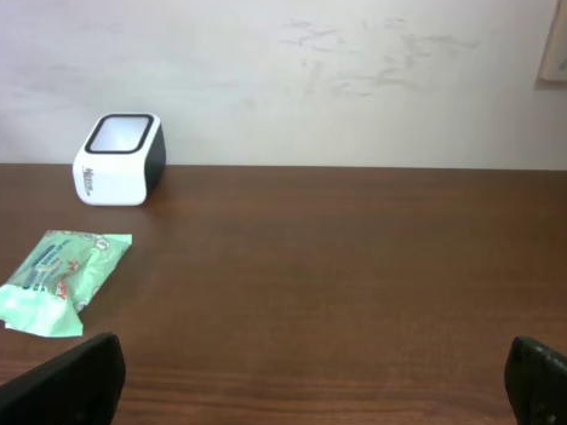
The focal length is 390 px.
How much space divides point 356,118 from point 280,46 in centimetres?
15.2

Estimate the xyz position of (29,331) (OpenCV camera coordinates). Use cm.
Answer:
(-19.6, 9.2, 31.9)

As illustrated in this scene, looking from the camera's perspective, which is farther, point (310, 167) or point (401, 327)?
point (310, 167)

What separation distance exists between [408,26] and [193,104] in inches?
12.94

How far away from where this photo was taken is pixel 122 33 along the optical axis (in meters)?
0.556

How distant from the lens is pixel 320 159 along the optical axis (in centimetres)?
62.9

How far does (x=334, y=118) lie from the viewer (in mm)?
594

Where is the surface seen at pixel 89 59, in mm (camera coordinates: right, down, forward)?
(-275, -218, 577)

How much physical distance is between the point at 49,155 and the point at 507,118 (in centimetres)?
72.4

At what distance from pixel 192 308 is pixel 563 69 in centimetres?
59.0

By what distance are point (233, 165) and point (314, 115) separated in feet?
0.500

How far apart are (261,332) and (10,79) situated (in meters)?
0.550

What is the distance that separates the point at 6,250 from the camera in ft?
1.461

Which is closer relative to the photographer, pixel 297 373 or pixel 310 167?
pixel 297 373

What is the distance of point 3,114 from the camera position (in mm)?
627

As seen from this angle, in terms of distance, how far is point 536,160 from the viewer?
1.990 feet

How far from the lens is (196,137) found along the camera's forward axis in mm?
625

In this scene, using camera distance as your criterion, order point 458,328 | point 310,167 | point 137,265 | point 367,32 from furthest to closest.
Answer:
point 310,167 → point 367,32 → point 137,265 → point 458,328

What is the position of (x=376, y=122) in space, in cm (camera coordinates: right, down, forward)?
(14.3, -13.7, 59.3)

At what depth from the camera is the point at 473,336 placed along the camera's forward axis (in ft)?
1.036

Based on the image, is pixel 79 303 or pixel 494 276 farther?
pixel 494 276

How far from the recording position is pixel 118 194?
51.6cm

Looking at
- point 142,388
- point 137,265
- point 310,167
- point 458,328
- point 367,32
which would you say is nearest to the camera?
point 142,388
